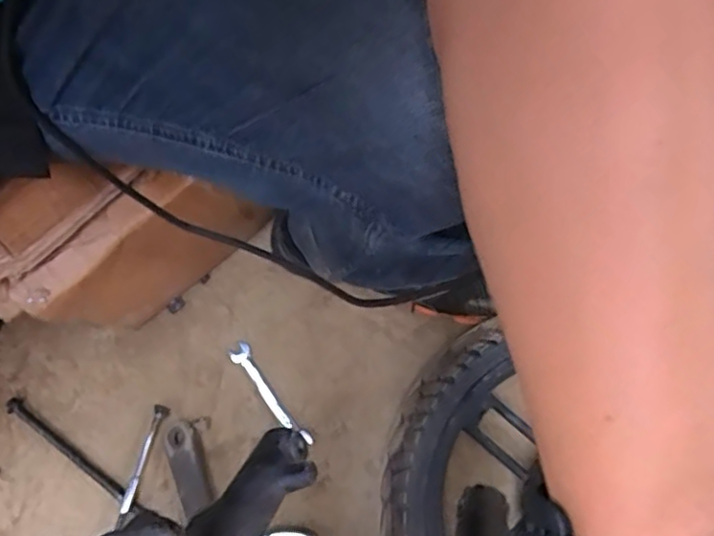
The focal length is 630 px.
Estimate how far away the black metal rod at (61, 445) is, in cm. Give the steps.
Edge pixels: (8, 400), (123, 493)
True size across the view ≈ 15.2 cm
Size in the image = √((123 - 8)² + (493 - 400)²) = 148 px
Depth = focal length · true size / size in the image = 630 · 15.2 / 148 = 64.7 cm
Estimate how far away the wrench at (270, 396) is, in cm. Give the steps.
Edge pixels: (238, 342), (310, 445)
True size across the view ≈ 13.3 cm
Size in the image = √((310 - 238)² + (445 - 342)²) = 126 px
Depth = focal length · true size / size in the image = 630 · 13.3 / 126 = 66.5 cm
